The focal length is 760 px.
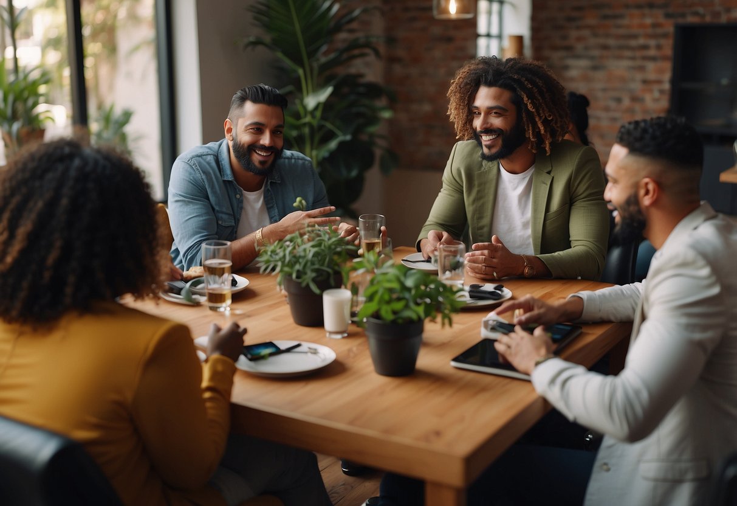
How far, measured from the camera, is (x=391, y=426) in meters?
1.23

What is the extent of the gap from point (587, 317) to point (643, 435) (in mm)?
592

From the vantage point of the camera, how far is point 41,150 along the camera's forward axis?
1.21 m

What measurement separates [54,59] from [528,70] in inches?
96.2

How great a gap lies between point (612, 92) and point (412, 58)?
223 centimetres

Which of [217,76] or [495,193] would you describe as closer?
[495,193]

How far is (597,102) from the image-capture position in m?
7.00

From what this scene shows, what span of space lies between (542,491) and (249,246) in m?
1.14

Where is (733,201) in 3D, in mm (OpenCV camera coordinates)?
(2908, -414, 6070)

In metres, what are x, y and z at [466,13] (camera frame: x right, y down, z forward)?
(0.50, -1.22, 3.89)

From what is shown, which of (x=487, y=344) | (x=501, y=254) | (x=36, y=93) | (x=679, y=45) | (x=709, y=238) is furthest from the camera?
(x=679, y=45)

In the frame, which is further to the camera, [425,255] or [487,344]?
[425,255]

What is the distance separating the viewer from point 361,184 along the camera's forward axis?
15.1 ft

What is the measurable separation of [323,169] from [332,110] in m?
0.36

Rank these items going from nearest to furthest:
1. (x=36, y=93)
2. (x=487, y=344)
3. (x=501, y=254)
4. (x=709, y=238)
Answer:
(x=709, y=238) → (x=487, y=344) → (x=501, y=254) → (x=36, y=93)

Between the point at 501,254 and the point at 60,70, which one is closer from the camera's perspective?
the point at 501,254

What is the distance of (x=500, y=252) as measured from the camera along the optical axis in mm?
2189

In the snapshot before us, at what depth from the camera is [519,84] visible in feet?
8.51

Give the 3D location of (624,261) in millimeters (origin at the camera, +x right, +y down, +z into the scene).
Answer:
(865, 28, 2566)

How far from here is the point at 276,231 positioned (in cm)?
230

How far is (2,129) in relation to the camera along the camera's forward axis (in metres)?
3.46

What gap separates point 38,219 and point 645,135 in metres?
1.03

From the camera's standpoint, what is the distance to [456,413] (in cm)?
128
